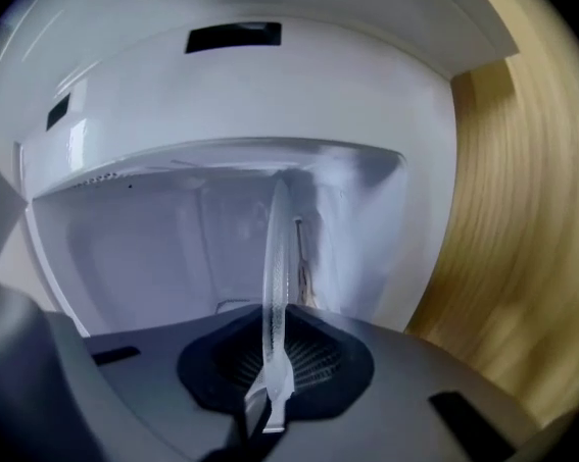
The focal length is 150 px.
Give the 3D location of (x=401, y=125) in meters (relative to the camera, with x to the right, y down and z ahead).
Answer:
(0.033, -0.031, 0.035)

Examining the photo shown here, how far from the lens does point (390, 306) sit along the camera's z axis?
0.184 feet

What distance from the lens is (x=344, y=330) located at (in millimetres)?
68

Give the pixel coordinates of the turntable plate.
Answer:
(277, 272)

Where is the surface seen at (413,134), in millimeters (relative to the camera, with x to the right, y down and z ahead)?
(37, -29, 35)

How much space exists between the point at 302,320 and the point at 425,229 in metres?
0.08

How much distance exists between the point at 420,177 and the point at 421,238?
21 mm

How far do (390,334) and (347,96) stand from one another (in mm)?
97

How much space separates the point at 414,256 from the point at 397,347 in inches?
1.62

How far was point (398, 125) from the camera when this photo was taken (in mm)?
35

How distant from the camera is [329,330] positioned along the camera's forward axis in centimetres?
7.0

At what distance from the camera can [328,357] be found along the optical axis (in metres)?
0.07

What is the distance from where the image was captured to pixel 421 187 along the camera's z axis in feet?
0.13

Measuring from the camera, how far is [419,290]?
0.06 metres

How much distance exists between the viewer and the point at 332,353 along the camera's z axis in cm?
6.5
